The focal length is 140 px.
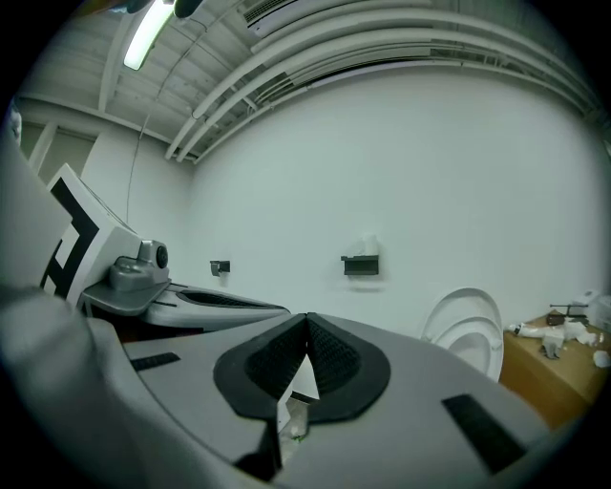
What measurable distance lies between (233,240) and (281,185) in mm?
635

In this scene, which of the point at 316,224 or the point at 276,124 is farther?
the point at 276,124

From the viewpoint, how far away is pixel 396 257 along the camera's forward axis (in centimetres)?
63.5

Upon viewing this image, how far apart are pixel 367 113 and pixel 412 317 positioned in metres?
1.261

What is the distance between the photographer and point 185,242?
5.835ft

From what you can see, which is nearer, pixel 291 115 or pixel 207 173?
pixel 291 115

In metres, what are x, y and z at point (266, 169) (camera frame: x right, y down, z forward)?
(-0.322, -0.596, 1.081)

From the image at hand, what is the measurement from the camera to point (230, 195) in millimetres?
1280

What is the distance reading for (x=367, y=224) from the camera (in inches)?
28.15

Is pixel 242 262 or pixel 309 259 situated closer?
pixel 309 259

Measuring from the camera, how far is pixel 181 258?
5.648ft

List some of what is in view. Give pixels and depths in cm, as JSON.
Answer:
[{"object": "holder", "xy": [362, 265], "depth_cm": 70.1}]

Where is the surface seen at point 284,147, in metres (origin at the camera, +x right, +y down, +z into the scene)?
(-0.170, -0.754, 1.018)

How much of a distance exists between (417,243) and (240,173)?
4.932ft

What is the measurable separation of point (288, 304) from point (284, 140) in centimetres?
124.3

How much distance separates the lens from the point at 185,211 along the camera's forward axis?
1817 millimetres

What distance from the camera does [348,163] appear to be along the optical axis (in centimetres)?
77.9

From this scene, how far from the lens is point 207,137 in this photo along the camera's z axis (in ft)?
5.600
